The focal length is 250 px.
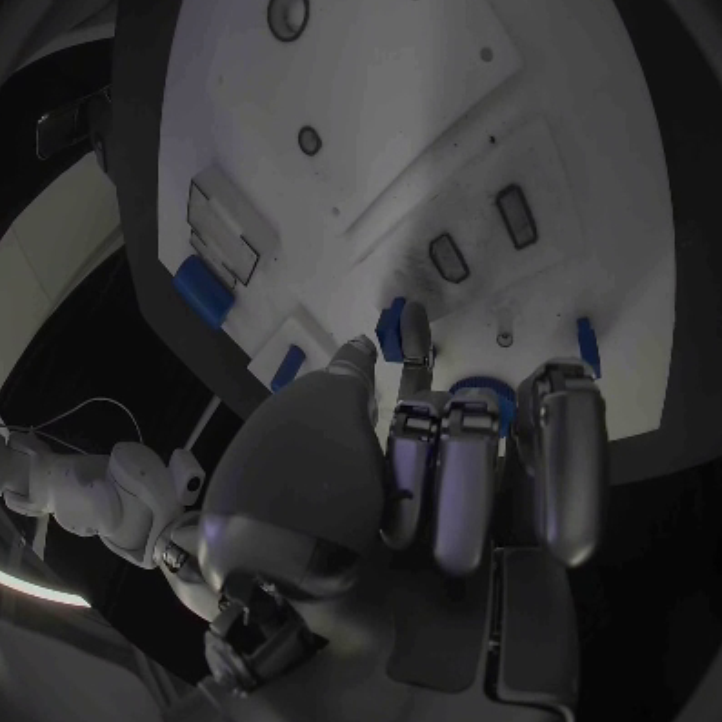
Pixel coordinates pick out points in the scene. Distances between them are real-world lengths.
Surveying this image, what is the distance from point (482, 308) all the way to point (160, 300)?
0.47 m

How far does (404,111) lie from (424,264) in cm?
6.2

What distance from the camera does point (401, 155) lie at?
9.4cm

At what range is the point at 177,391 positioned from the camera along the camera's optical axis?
3.456ft

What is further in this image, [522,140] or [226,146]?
[226,146]

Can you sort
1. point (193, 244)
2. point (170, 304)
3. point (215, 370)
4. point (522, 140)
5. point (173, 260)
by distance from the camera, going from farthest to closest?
point (215, 370) → point (170, 304) → point (173, 260) → point (193, 244) → point (522, 140)

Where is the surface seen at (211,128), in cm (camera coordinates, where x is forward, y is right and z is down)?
(11.9, -9.8, -12.3)

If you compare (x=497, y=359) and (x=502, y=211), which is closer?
(x=502, y=211)

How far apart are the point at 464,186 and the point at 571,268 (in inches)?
2.60

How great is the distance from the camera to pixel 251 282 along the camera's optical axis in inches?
8.12

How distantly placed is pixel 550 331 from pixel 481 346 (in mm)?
46

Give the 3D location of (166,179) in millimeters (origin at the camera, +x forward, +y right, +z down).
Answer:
(160, -174, -131)

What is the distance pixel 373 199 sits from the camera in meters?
0.11

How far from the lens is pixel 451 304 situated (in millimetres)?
135

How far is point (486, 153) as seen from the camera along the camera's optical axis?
0.08 meters

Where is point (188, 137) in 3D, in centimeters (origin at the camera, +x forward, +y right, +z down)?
(12.8, -12.6, -13.1)

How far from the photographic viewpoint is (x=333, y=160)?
4.22 inches

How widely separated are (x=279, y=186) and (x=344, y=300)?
0.08 meters

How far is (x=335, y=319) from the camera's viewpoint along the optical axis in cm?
19.5

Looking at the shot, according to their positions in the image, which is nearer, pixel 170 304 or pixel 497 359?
pixel 497 359

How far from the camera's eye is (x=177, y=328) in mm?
380

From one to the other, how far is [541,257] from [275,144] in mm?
142

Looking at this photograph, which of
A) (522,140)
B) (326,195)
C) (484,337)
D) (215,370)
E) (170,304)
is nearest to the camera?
(522,140)
